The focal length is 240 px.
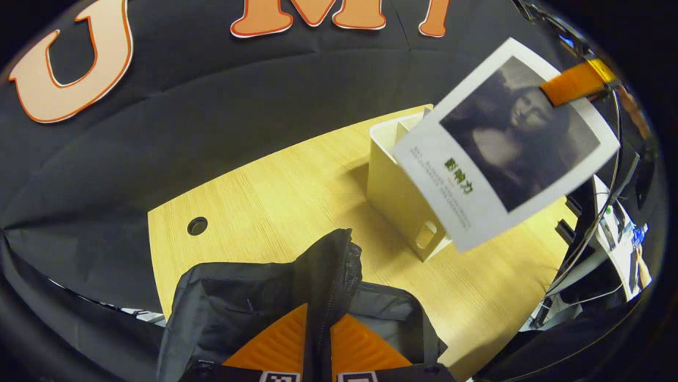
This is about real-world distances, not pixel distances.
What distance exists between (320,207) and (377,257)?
186 millimetres

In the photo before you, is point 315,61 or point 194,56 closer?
point 194,56

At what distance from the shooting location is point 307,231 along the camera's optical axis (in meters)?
0.500

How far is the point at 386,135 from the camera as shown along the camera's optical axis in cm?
47.7

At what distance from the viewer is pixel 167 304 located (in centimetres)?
34.5

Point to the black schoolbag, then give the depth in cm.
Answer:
[223, 305], 30.3 cm

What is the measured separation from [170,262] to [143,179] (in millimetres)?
242

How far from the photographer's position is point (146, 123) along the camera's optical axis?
342 mm

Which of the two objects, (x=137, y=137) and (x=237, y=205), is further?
(x=237, y=205)

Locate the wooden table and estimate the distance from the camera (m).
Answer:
(281, 195), 0.568 m

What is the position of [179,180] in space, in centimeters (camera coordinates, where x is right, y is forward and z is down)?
(-41.4, 51.5, -4.3)

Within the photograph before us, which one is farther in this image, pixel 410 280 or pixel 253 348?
pixel 410 280

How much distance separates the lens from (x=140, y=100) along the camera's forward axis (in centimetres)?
29.8

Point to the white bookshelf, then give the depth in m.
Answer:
[404,195], 0.435 m

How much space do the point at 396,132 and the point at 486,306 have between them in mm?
478

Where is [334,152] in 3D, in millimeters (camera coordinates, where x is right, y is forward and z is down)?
(-10, 686, -128)

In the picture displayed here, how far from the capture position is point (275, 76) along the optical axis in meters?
0.456

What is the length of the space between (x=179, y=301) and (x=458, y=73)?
1.237 meters

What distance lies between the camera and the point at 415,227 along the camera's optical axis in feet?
1.466

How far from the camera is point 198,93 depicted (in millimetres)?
377
